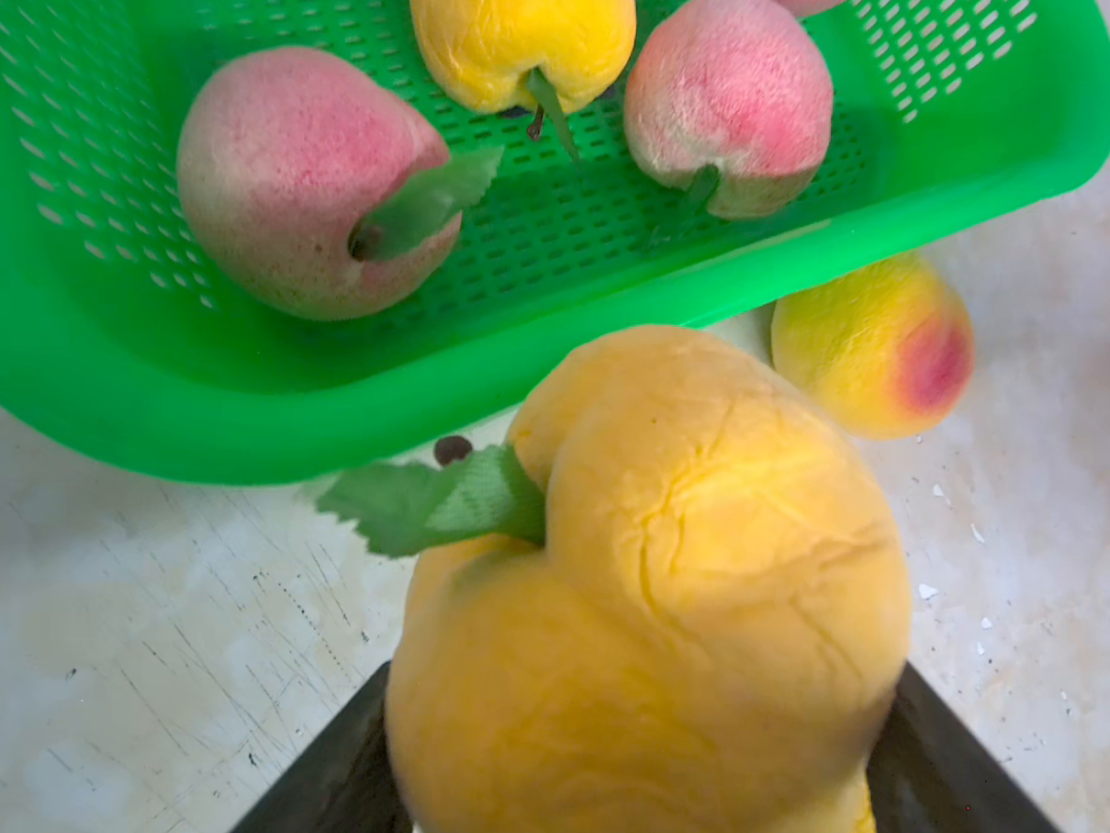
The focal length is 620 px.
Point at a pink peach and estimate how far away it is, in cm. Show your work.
Position in the image: (306, 145)
Opposite edges: (243, 286), (384, 89)
Size in the image = sqrt((384 - 243)**2 + (286 - 89)**2) = 242 px
Real size ~ 6.3 cm
Distance = focal length * real size / size in the image = 620 * 6.3 / 242 = 16.1 cm
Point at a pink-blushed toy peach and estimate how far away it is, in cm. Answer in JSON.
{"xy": [875, 340], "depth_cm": 21.7}
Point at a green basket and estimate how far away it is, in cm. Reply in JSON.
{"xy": [36, 11], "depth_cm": 14.7}
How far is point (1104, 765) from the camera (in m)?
0.29
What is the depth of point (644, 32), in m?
0.28
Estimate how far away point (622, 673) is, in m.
0.07
